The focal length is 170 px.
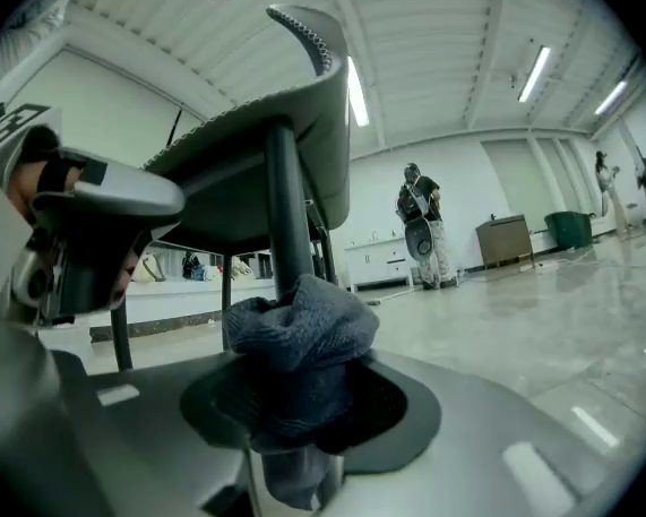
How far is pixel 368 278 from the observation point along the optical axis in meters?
2.825

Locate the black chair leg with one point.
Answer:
(283, 195)

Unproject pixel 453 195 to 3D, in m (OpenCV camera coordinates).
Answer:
(2.532, -1.235, 2.783)

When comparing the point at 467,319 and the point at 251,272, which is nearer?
the point at 467,319

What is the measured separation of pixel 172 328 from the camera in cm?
103.3

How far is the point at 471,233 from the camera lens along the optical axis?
2.636m

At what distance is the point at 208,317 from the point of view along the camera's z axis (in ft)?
4.522

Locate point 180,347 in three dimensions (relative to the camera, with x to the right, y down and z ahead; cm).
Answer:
(-75.1, 47.3, 67.5)

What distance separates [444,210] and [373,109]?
7.216 ft

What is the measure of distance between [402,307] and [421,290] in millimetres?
923

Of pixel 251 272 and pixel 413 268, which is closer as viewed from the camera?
pixel 251 272

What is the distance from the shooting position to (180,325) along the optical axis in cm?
110.8

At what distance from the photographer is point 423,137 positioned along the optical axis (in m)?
2.849

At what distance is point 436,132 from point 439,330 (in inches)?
161.45

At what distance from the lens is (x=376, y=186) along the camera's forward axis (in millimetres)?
3357

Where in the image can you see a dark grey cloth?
[300, 332]

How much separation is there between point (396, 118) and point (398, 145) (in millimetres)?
597

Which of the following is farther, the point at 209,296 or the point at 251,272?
the point at 251,272

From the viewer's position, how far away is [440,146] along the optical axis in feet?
9.450
